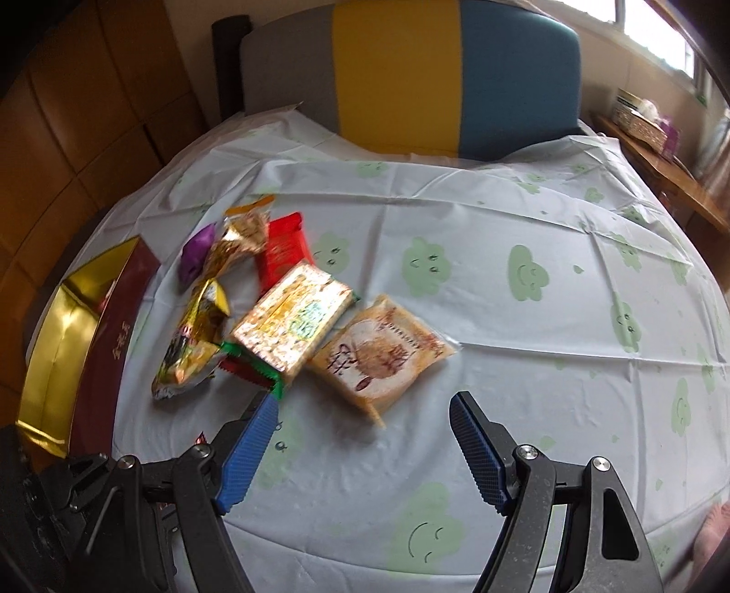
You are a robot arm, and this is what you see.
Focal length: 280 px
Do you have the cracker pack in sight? Yes
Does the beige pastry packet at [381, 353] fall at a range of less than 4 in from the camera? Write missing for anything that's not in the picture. No
